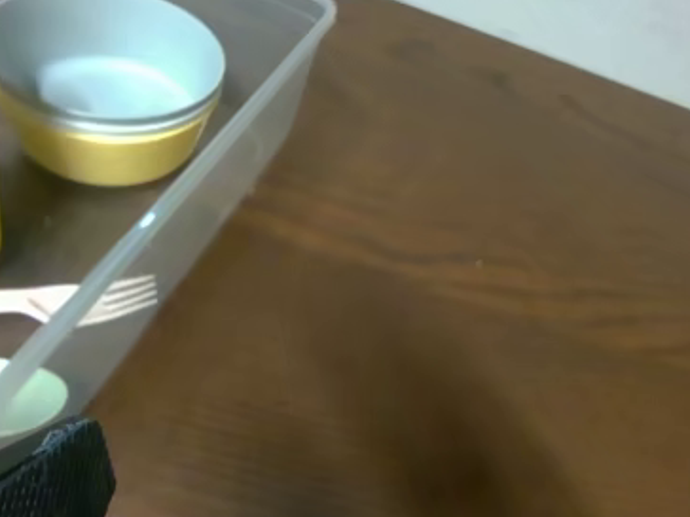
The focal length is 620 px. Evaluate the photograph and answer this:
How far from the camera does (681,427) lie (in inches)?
13.37

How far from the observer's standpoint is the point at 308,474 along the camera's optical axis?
274 millimetres

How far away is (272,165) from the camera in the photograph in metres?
0.400

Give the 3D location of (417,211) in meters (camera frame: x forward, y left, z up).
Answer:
(0.406, -0.049, 0.032)

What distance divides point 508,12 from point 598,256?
29.1cm

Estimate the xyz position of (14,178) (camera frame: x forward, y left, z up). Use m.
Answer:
(0.341, 0.175, 0.043)

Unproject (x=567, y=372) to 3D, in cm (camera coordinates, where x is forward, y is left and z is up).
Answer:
(34.6, -12.9, -6.6)

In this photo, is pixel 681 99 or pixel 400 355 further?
pixel 681 99

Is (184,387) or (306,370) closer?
(184,387)

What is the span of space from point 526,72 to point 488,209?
216mm

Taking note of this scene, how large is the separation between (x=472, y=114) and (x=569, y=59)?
0.182 metres

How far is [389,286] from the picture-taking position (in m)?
0.356

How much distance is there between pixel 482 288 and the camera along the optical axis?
1.223 feet

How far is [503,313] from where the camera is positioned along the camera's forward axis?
36.4 cm

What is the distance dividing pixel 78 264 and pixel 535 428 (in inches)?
9.75

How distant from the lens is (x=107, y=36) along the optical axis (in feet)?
1.222

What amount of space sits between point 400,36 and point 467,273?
275 millimetres

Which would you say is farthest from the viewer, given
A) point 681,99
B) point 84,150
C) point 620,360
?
point 681,99

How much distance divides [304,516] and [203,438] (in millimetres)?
55

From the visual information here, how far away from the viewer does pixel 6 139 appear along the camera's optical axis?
358 millimetres

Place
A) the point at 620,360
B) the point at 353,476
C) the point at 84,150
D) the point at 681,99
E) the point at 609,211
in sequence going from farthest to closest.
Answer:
the point at 681,99 > the point at 609,211 > the point at 620,360 > the point at 84,150 > the point at 353,476

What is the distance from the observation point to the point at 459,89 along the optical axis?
520 millimetres

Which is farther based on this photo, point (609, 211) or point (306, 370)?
point (609, 211)
